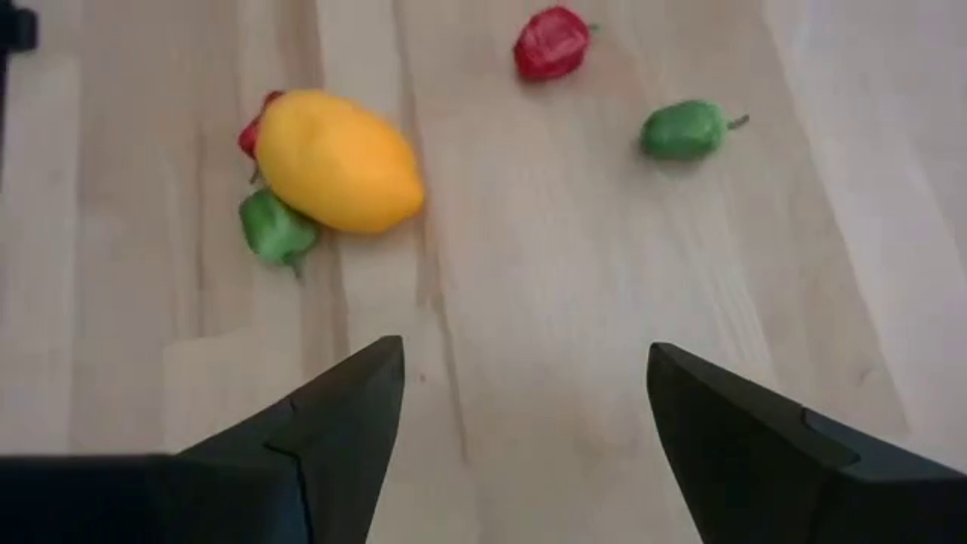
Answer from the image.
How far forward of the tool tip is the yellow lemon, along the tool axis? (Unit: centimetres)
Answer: Still 10.4 centimeters.
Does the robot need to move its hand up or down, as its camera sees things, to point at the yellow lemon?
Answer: Shift up.
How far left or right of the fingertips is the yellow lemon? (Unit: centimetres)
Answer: About 7.1 centimeters to the left.
